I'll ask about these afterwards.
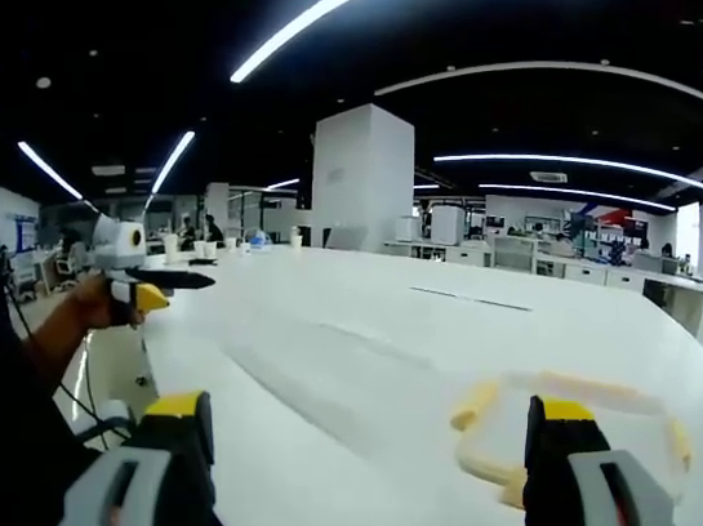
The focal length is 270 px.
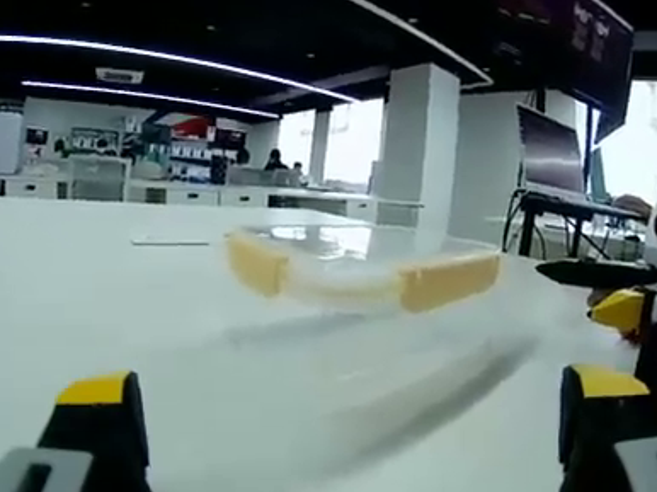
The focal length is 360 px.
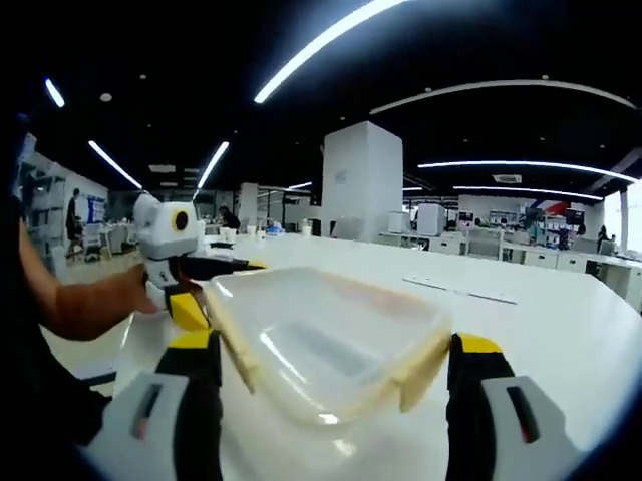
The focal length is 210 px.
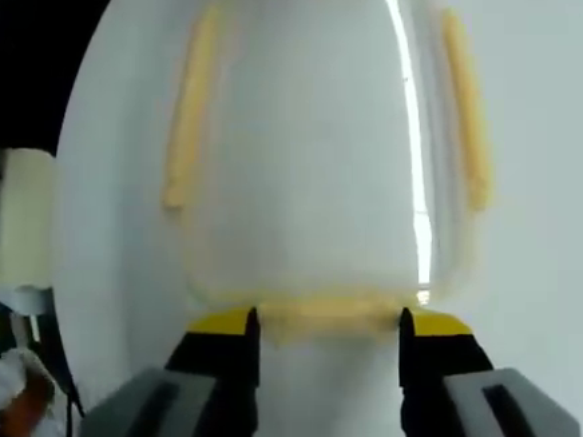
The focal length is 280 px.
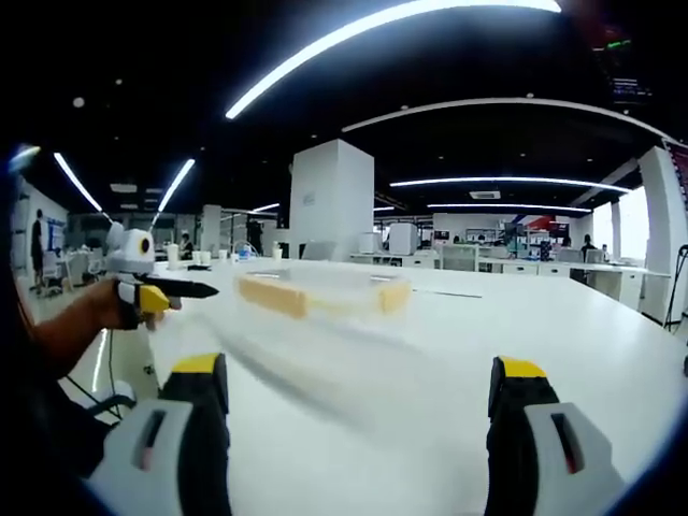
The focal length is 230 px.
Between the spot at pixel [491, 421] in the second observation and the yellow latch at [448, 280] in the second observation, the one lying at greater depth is the yellow latch at [448, 280] in the second observation.
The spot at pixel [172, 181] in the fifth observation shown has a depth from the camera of 3965 mm.
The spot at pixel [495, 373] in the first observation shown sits 241 mm from the camera.
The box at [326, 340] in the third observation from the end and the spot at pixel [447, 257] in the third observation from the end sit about 825 mm from each other.
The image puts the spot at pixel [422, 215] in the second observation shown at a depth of 4250 mm.
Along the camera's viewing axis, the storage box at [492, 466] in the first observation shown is 118 mm out.
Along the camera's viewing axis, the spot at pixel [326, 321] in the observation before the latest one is 123 mm out.
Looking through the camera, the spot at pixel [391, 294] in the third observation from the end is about 178 mm away.
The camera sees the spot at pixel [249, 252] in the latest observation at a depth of 1766 mm.
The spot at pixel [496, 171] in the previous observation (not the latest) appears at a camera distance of 116 mm.
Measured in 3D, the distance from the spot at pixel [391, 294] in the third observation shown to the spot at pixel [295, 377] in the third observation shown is 115 mm.
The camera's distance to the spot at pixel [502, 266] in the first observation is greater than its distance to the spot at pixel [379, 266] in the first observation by 1168 mm.
